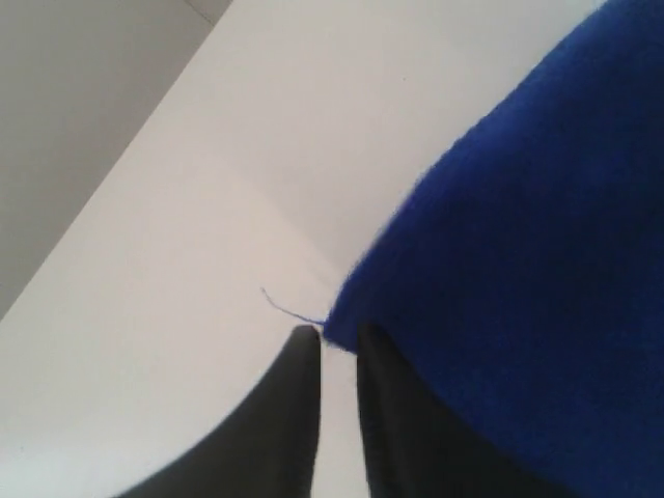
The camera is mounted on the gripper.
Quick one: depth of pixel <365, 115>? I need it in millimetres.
around 234 mm
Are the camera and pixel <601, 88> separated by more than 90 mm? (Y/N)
Y
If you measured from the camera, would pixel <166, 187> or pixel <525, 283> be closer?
pixel <525, 283>
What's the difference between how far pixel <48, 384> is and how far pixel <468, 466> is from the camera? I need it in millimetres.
around 225 mm
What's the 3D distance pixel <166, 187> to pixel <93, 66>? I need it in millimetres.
around 92 mm
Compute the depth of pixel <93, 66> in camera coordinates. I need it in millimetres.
around 311 mm
